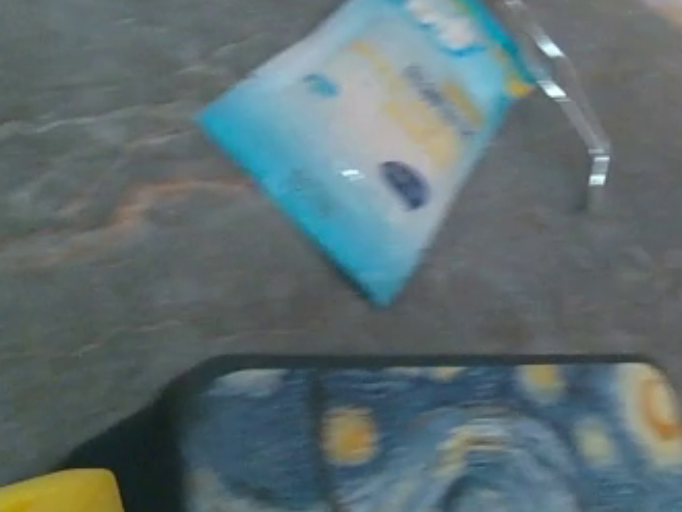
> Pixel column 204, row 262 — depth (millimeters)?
265mm
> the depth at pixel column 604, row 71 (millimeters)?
477mm
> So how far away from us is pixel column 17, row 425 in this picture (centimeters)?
21.6cm
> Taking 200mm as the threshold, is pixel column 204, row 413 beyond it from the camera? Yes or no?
No
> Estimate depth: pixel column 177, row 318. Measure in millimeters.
253mm
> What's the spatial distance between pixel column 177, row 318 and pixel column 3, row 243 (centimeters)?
5.3cm
